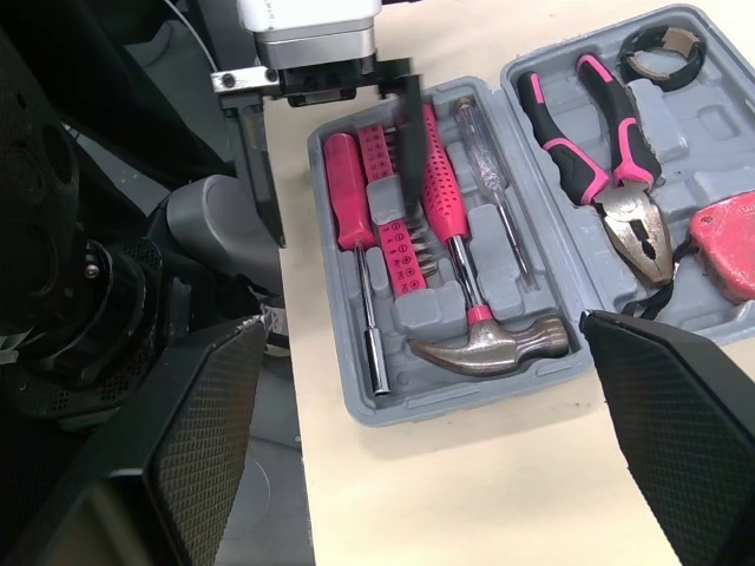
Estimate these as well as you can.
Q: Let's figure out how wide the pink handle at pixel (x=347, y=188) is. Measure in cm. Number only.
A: 2.1
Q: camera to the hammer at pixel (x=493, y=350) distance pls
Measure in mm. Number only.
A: 219
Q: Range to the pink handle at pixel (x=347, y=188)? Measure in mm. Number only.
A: 282
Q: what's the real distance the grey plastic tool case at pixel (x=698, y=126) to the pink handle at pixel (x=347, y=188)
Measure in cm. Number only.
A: 19.7
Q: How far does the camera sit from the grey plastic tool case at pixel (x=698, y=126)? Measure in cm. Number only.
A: 24.9
